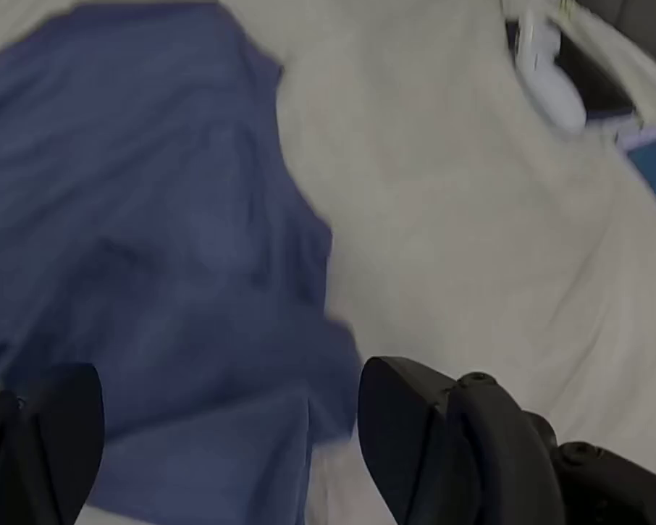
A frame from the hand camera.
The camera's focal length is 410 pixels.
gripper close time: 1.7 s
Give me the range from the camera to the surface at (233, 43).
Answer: About 34.7 cm
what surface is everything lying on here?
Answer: It's all on a pale, slightly wrinkled cloth, like a bed sheet.
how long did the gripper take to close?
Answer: 1.7 s
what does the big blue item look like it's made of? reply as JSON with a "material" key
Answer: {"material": "fabric"}
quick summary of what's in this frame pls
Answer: Two black gripper fingers are over a blue garment spread on a pale sheet, with a white object and a dark item near the top right corner.
